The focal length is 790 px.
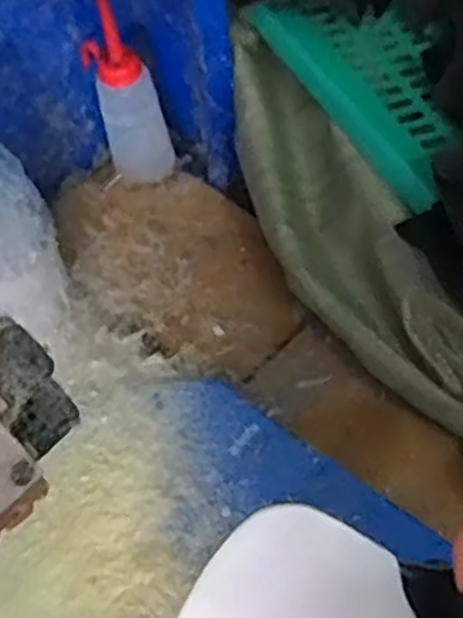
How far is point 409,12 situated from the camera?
0.616 meters

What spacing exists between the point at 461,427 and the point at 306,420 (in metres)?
0.113

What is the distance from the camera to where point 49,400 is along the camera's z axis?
292 mm

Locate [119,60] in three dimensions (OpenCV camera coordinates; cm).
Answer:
(-8.4, -18.6, 61.8)

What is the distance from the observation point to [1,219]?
530 mm

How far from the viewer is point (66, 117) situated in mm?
661

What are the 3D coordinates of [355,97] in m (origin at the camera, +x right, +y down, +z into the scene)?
(0.088, -0.148, 0.566)

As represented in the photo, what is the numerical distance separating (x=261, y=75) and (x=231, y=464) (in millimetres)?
302

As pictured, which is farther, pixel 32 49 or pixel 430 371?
pixel 32 49

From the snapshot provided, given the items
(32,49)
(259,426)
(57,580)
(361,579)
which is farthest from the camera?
(32,49)

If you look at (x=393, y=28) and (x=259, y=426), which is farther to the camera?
(x=393, y=28)

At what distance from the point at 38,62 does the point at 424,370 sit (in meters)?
0.365

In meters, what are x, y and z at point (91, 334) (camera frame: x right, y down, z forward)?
(-0.108, 0.021, 0.618)

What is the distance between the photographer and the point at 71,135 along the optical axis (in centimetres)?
67.7

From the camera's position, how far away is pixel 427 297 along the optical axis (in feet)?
1.720

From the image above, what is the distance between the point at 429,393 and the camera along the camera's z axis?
0.506 meters

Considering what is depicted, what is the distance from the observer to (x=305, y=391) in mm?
571

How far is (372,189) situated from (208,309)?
0.158 m

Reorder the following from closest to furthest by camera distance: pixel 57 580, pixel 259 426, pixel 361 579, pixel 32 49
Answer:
pixel 361 579
pixel 57 580
pixel 259 426
pixel 32 49

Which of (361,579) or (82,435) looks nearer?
(361,579)

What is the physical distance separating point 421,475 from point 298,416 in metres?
0.096

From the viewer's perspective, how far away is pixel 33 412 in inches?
11.37
